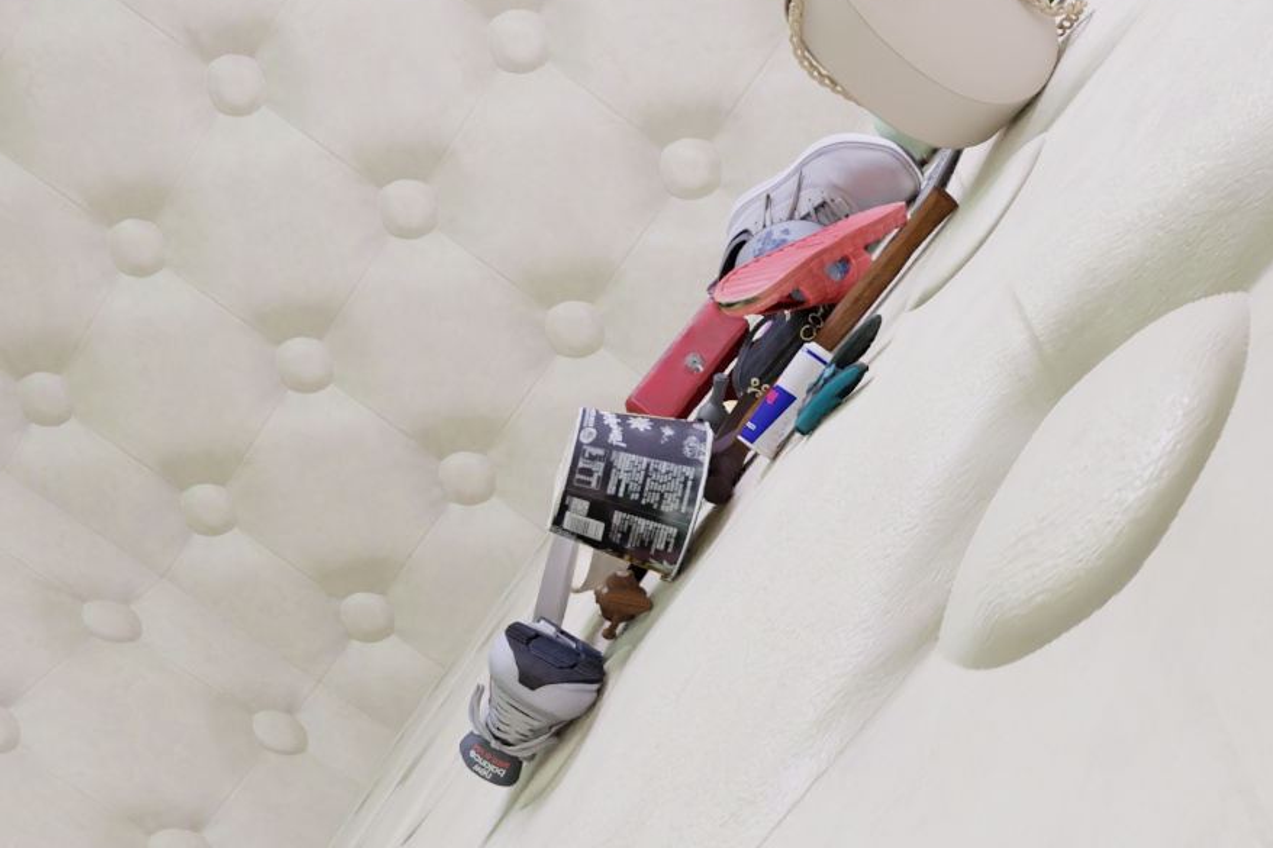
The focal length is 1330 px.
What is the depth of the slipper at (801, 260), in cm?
116.6
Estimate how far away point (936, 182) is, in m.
1.179
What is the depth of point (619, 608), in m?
1.105
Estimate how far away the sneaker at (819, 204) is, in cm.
132.7
